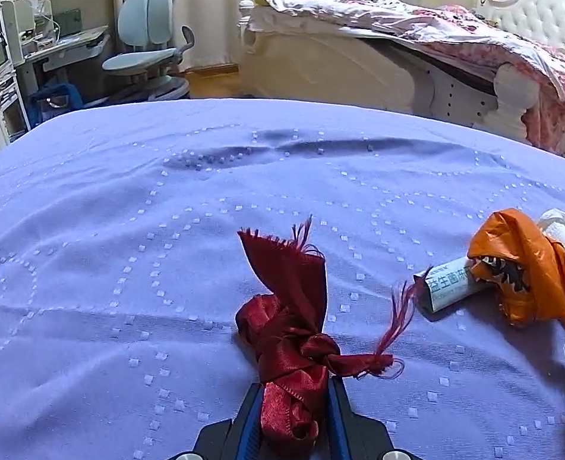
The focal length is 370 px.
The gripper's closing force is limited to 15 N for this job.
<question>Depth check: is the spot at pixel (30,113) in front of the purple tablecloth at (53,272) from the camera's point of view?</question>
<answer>no</answer>
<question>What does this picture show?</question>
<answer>It shows a gripper at a knotted dark red cloth over a purple-covered surface in a bedroom, with an orange item off to the right.</answer>
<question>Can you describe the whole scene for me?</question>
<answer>A knotted piece of shiny dark red fabric with frayed ends sits at the gripper's fingertips, above a surface covered in a bluish-purple cloth with small pale squares. To the right are a crumpled orange item and a pale printed item shaped like a tube. Behind the surface there is a light blue desk chair by a desk on the left and a bed with patterned bedding on the right.</answer>
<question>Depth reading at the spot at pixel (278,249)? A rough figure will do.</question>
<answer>approximately 0.12 m</answer>
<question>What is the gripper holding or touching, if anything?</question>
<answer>It has a knotted piece of shiny dark red fabric between its fingers.</answer>
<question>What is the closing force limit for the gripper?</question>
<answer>15 N</answer>
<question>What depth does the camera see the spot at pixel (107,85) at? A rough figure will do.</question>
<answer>approximately 2.26 m</answer>
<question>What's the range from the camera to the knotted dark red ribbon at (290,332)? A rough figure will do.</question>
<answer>approximately 0.12 m</answer>
